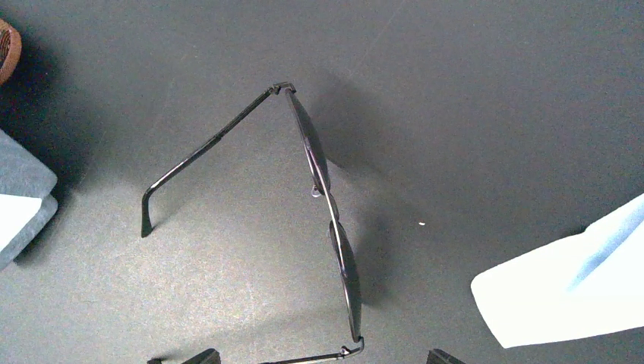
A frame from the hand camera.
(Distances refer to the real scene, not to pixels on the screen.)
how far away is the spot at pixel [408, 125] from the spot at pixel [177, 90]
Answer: Approximately 16.0cm.
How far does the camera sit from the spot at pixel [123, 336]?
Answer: 22.1cm or so.
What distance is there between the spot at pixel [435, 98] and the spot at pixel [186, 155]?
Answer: It's about 16.8cm.
